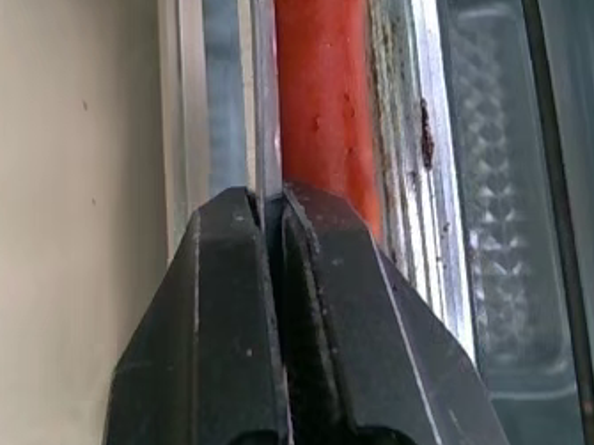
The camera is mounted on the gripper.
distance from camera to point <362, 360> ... 2.5 inches
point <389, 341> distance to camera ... 2.6 inches
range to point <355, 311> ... 2.7 inches
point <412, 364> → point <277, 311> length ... 0.9 inches
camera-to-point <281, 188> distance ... 3.7 inches
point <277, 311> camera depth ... 3.3 inches
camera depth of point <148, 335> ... 2.7 inches
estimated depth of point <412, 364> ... 2.5 inches
